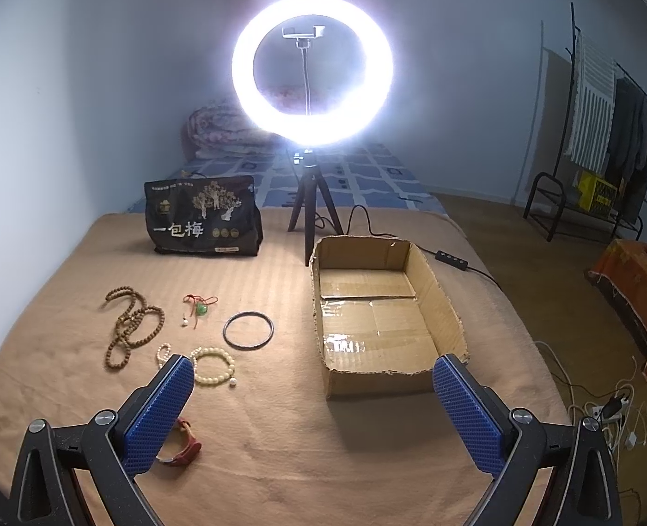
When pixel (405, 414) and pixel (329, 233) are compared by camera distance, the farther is pixel (329, 233).
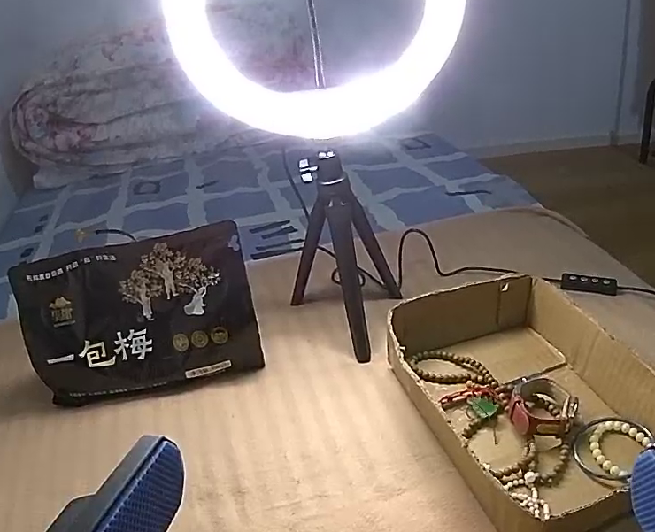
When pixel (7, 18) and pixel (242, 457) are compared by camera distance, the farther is pixel (7, 18).
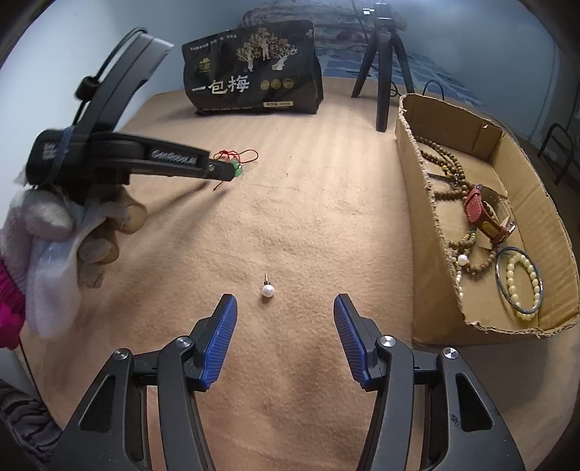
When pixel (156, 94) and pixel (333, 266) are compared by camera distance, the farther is pixel (156, 94).
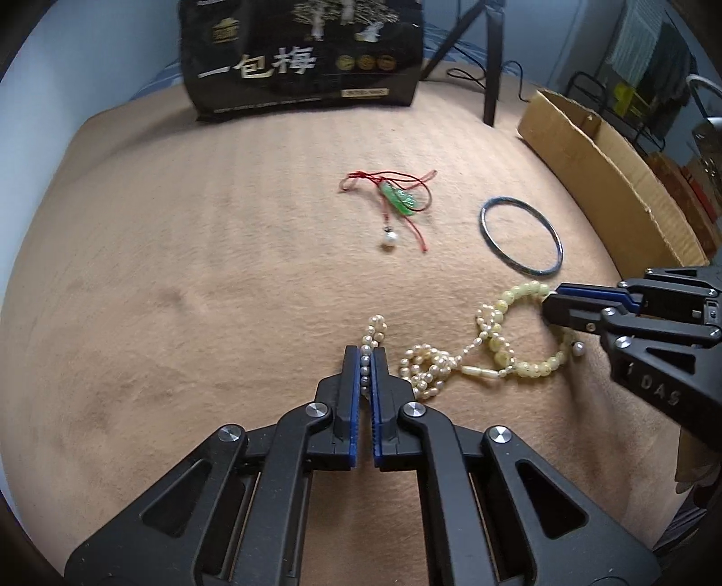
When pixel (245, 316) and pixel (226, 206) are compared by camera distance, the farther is pixel (226, 206).
